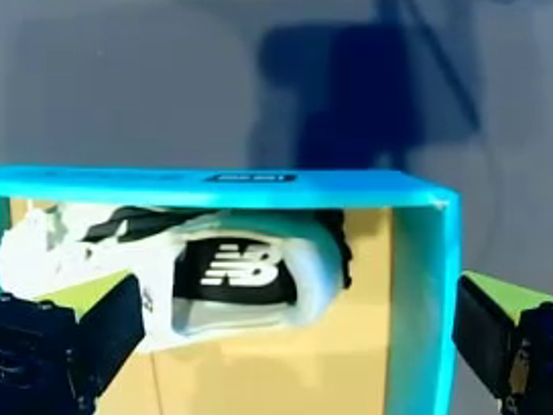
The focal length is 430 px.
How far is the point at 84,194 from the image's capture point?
8.48 inches

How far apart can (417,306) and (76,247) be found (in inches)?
9.20

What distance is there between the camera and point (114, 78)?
34.5cm

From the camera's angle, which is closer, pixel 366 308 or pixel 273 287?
pixel 273 287

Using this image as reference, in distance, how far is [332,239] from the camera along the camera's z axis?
27.8cm

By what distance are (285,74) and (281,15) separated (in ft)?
0.164

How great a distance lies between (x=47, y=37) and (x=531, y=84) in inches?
17.66

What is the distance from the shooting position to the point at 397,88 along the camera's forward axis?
327 mm

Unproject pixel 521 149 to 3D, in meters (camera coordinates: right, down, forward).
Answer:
(0.210, -0.041, 0.325)

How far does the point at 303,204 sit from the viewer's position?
0.206 metres

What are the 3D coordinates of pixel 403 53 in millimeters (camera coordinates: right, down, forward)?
(104, -122, 322)

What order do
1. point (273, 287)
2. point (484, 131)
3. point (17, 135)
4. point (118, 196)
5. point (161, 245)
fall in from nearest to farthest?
point (118, 196) < point (161, 245) < point (273, 287) < point (484, 131) < point (17, 135)

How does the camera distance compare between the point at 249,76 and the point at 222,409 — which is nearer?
the point at 249,76

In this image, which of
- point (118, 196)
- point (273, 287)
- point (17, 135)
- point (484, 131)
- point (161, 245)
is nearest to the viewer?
point (118, 196)

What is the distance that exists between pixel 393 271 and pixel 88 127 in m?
0.289

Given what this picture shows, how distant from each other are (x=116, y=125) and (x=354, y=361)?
289mm

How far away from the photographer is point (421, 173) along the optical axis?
33.6 centimetres

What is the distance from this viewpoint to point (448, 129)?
0.328 metres

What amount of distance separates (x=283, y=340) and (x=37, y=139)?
0.288 meters

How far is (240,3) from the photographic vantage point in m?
0.327

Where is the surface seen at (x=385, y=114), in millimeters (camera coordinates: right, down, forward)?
(87, -73, 331)

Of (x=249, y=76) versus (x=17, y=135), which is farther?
(x=17, y=135)

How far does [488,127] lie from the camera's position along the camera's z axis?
1.066ft
